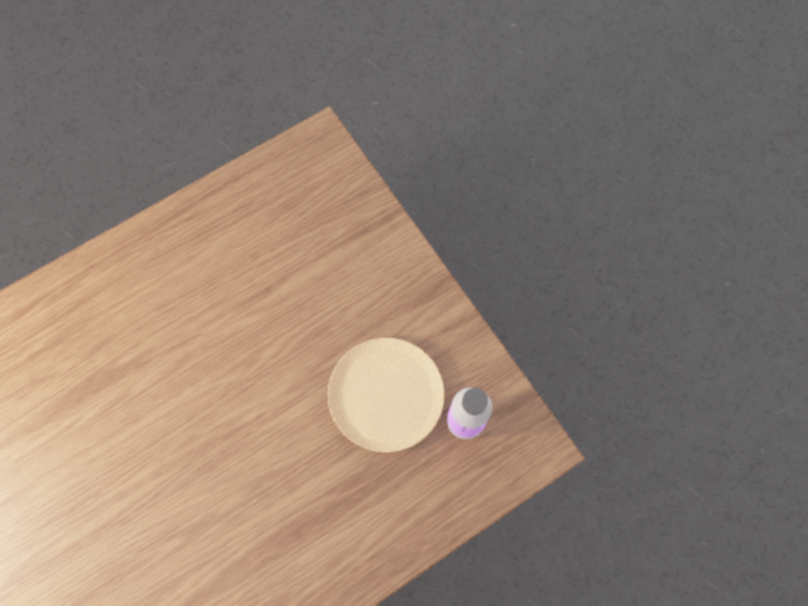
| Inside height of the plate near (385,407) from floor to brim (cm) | 1 |
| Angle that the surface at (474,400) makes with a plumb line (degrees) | 90 |
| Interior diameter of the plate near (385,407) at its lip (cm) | 15 |
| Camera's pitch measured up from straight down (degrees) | 19 |
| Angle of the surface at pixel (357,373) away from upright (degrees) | 90 |
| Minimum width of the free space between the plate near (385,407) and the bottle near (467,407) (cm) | 1 |
